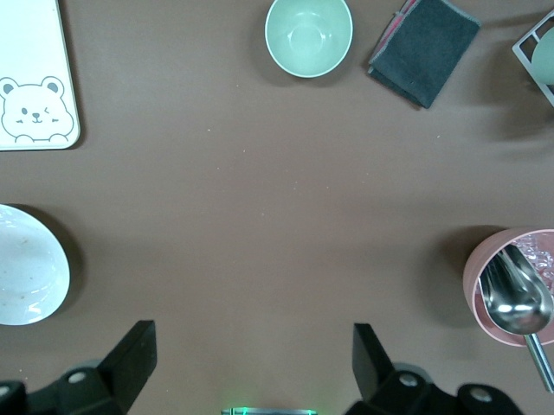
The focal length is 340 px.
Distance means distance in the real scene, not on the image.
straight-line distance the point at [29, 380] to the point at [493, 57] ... 102.0 cm
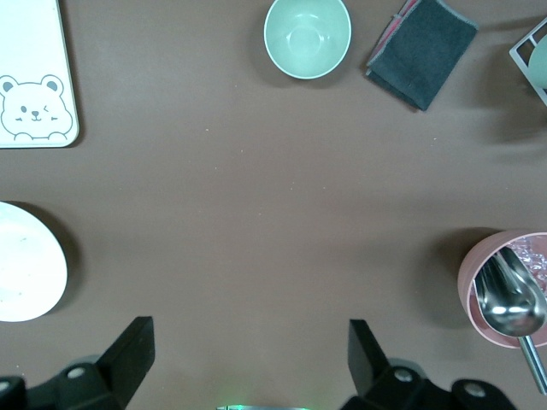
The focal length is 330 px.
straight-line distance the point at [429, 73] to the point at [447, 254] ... 31.0 cm
